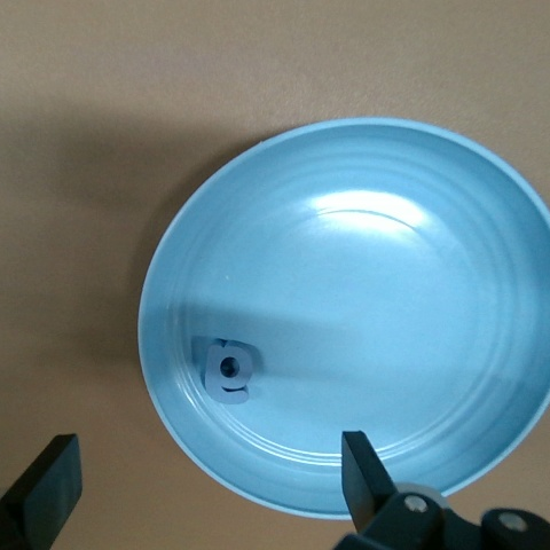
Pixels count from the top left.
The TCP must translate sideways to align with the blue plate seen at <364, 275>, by 3 in to the right.
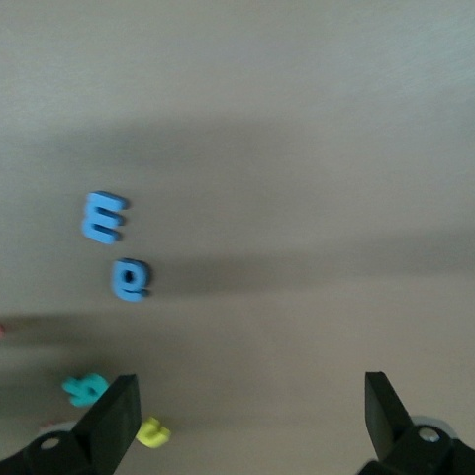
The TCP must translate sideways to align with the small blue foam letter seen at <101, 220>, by 5 in to the left.
